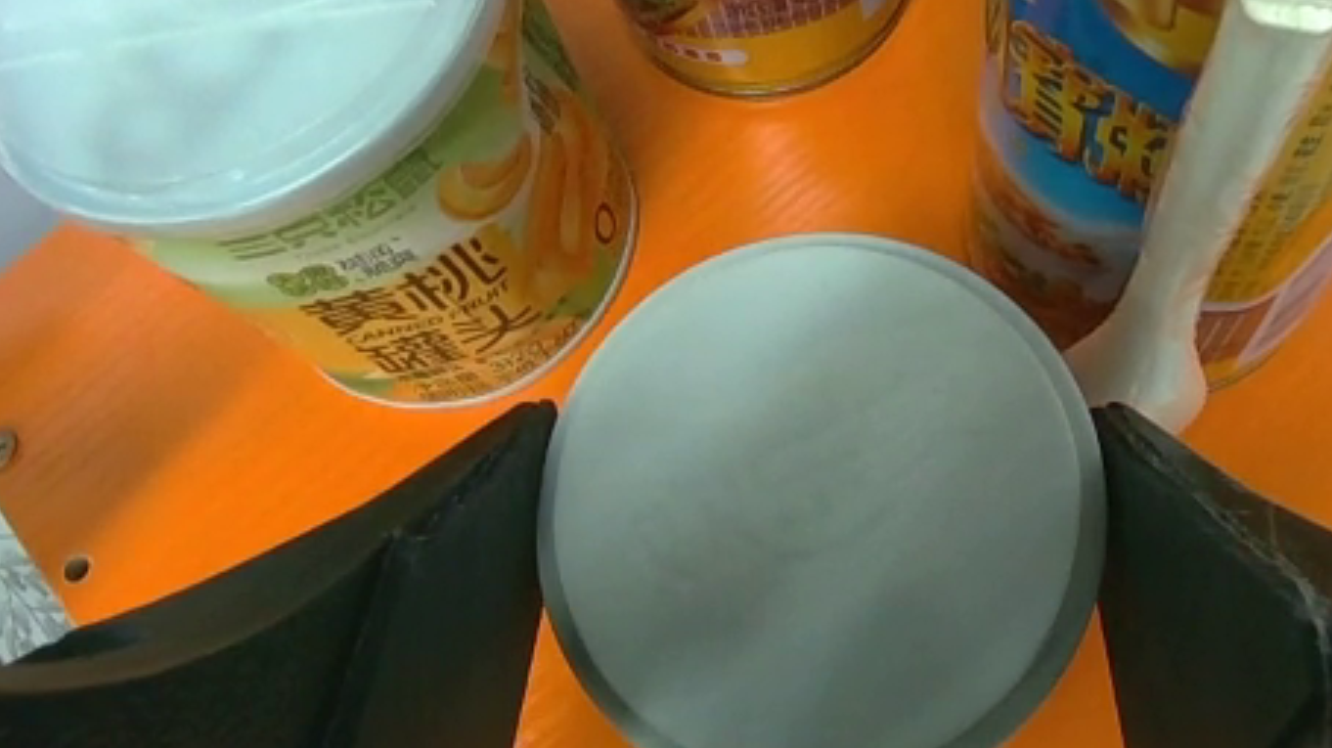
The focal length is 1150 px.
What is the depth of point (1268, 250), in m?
0.14
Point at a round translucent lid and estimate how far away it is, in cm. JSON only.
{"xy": [224, 7], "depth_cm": 14.9}
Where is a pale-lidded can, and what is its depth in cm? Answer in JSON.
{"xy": [265, 51], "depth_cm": 14.5}
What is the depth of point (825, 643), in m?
0.12
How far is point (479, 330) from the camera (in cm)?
19.2
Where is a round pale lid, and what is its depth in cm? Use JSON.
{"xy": [825, 476], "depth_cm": 12.4}
